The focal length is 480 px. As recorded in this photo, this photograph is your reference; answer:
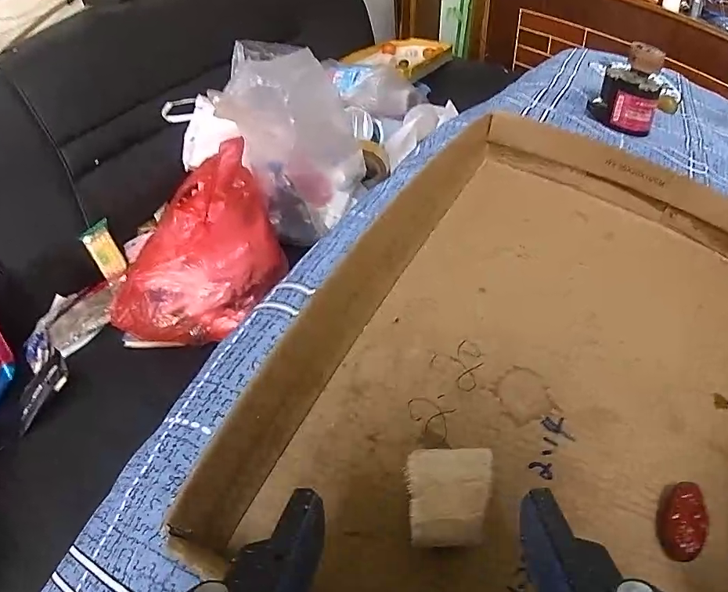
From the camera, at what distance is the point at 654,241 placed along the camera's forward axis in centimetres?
25.9

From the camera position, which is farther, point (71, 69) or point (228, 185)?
point (71, 69)

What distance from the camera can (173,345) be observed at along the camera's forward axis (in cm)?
64.2

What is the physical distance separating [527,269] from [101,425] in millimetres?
571

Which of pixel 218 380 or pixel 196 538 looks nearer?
pixel 196 538

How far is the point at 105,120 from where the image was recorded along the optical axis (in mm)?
761

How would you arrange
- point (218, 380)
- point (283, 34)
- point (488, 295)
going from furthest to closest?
point (283, 34) > point (488, 295) > point (218, 380)

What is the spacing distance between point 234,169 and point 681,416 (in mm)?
605

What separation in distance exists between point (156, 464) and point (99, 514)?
3.5 cm

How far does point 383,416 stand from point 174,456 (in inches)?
3.22

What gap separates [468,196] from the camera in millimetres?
281

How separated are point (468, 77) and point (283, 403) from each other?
1.104m

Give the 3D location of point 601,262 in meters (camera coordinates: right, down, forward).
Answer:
(0.128, -0.022, 0.240)

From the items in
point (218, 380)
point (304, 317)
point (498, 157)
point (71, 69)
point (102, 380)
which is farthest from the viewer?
point (71, 69)

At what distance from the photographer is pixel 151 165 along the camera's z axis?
2.741 feet

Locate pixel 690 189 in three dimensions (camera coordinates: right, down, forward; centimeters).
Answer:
(20.2, -7.6, 24.9)

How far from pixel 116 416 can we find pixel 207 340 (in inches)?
6.42

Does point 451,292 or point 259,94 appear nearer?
point 451,292

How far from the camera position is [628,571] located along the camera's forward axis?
12.6 centimetres

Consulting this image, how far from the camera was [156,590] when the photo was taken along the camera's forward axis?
0.123 metres

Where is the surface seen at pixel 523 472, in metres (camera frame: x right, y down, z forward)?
(0.056, 0.062, 0.155)

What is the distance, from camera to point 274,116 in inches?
25.15

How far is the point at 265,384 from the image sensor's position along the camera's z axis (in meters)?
0.149
